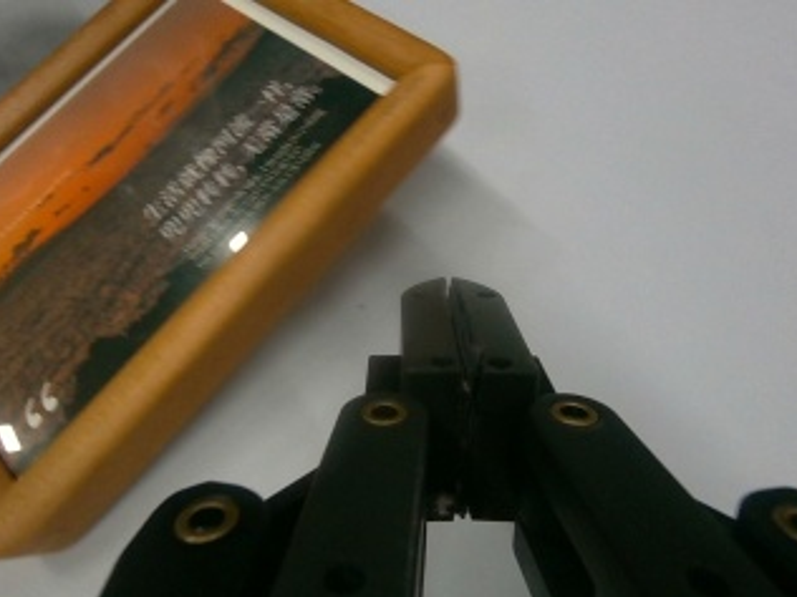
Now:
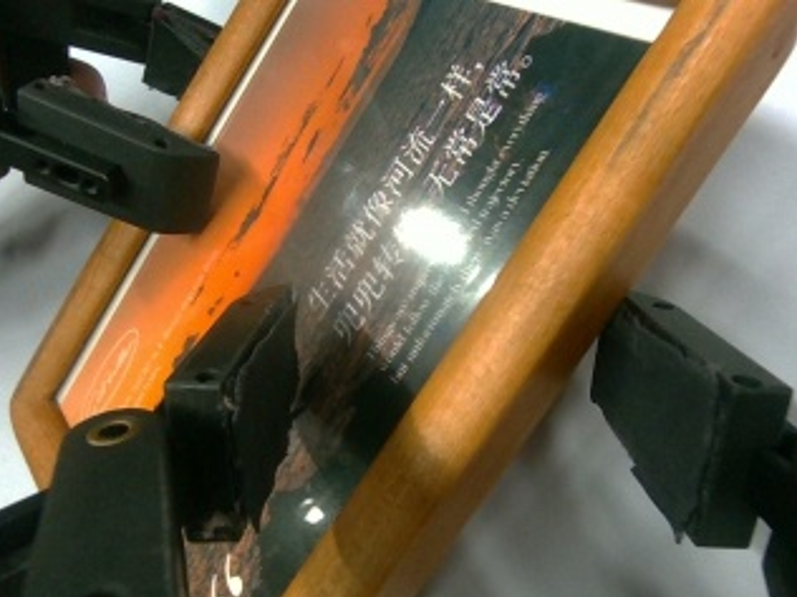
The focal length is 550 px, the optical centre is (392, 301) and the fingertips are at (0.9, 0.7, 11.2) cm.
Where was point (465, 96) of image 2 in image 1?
[276, 101]
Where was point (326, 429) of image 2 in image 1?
[144, 296]
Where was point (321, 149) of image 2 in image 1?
[171, 114]
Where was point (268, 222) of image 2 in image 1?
[120, 156]
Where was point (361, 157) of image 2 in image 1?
[200, 124]
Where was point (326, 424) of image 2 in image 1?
[144, 292]
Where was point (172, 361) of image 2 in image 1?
[13, 247]
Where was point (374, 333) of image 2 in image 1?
[190, 237]
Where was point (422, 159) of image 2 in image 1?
[242, 134]
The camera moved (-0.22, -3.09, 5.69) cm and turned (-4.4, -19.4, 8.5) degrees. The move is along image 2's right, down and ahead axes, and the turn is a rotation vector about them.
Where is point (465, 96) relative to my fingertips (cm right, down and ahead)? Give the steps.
In image 1: (276, 101)
Lens distortion: small
Corrected for the turn = (276, 101) rotated by (4.4, 19.4, -8.5) degrees = (431, 63)
Shift in x = 431 − 465 = -34 px
Pixels from centre = 431 − 392 = 39 px
Depth = (focal length × move right − pixels from centre × move ahead) ÷ shift = (550 × (-0.22) − 39 × 5.69) ÷ (-34) = (-121 − 221.91) ÷ (-34) = -342.91 ÷ (-34) = 10.1 cm
Right of the camera = (x − centre x) × depth ÷ focal length = (465 − 392) × 10.1 ÷ 550 = 1.3 cm
Down from the camera = (y − centre y) × depth ÷ focal length = (96 − 301) × 10.1 ÷ 550 = -3.8 cm
Offset = (right, down, depth) − fingertips = (1.3, -3.8, 10.1) − (0.9, 0.7, 11.2) = (0.4, -4.5, -1.1) cm
If I closed now, would that point be between the fingertips? no
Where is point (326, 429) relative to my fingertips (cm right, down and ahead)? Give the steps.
In image 1: (144, 296)
Lens distortion: small
Corrected for the turn = (144, 296) rotated by (4.4, 19.4, -8.5) degrees = (343, 276)
Shift in y = 276 − 429 = -153 px
Pixels from centre = 276 − 301 = -25 px
Depth = (focal length × move down − pixels from centre × move ahead) ÷ shift = (550 × (-3.09) − (-25) × 5.69) ÷ (-153) = (-1699.5 − (-142.25)) ÷ (-153) = -1557.25 ÷ (-153) = 10.2 cm
Right of the camera = (x − centre x) × depth ÷ focal length = (326 − 392) × 10.2 ÷ 550 = -1.2 cm
Down from the camera = (y − centre y) × depth ÷ focal length = (429 − 301) × 10.2 ÷ 550 = 2.4 cm
Offset = (right, down, depth) − fingertips = (-1.2, 2.4, 10.2) − (0.9, 0.7, 11.2) = (-2.1, 1.7, -1.0) cm
If I closed now, would that point be between the fingertips? maybe
